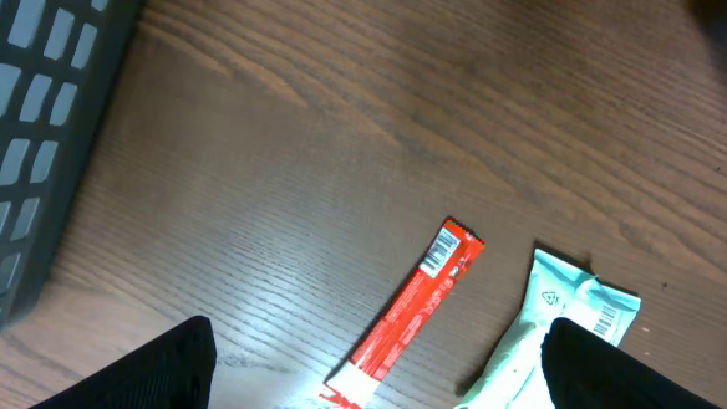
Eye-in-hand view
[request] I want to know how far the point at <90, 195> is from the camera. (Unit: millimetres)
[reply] 297mm.
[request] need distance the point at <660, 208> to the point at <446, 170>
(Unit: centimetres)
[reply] 15.8cm.
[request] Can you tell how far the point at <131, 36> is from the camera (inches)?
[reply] 11.4in.
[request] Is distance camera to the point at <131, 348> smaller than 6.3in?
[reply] No.
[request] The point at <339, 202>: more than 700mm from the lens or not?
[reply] No.
